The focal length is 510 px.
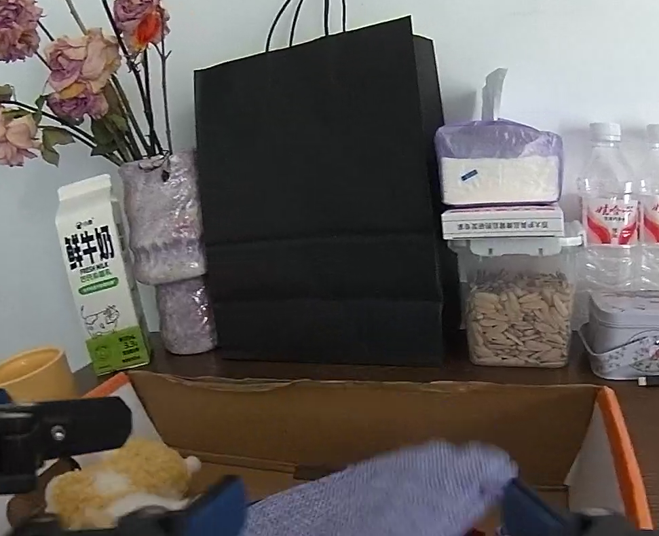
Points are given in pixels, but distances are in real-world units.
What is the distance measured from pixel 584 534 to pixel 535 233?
329mm

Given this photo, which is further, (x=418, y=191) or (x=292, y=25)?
(x=292, y=25)

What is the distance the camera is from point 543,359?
42.3cm

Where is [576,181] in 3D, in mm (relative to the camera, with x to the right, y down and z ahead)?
(248, -98, 471)

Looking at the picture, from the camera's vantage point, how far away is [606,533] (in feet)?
0.227

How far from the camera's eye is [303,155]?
1.591ft

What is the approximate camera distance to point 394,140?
0.438 metres

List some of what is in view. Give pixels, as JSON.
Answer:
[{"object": "lavender cloth pouch", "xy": [362, 528]}]

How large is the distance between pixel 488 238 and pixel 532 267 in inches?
2.04

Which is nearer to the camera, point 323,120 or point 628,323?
point 628,323

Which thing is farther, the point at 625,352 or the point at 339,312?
the point at 339,312

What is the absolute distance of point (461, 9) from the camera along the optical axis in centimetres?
49.2

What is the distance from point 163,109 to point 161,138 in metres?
0.043

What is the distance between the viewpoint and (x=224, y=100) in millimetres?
511

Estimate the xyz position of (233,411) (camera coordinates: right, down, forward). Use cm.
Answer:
(-6.5, 9.3, 32.3)

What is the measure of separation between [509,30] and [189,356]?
20.58 inches

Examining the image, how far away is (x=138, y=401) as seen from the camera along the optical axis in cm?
35.3

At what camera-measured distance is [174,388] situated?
1.116 feet
